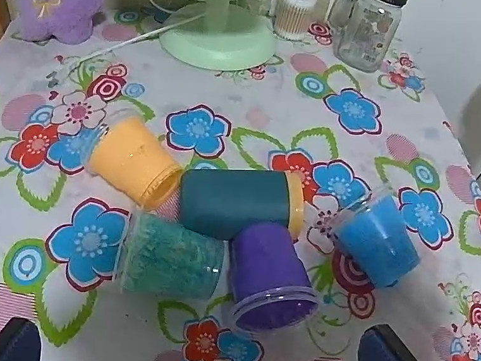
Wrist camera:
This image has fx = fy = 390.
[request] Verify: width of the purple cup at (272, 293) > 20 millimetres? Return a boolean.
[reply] true
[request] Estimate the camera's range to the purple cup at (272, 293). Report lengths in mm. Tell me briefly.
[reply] Approximately 269 millimetres.
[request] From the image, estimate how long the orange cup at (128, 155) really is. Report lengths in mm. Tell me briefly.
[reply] About 84 millimetres.
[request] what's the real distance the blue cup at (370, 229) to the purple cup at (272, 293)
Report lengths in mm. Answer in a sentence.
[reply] That's roughly 122 millimetres.
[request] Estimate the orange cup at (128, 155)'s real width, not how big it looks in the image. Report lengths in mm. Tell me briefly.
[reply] Just about 60 millimetres.
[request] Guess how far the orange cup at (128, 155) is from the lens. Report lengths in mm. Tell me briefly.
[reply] Looks like 346 millimetres.
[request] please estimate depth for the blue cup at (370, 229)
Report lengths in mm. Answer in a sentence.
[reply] It's 324 millimetres away.
